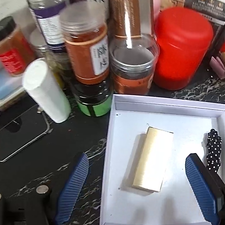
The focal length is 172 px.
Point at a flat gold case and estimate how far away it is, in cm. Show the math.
Location: (153, 163)
Endpoints: (139, 156), (167, 164)
Size in pixels = sqrt((167 - 139)**2 + (164 - 156)**2) = 29 px
Actual size ~ 4.5 cm
Depth = focal length * actual size / size in pixels = 172 * 4.5 / 29 = 26.7 cm
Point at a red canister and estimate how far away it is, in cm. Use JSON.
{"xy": [180, 49], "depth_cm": 25.4}
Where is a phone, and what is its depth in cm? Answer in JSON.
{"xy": [21, 133], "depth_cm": 29.9}
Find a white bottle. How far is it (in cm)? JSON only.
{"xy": [46, 91], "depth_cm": 22.8}
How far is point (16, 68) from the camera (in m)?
0.267
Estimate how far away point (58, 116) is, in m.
0.297
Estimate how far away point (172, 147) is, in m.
0.307
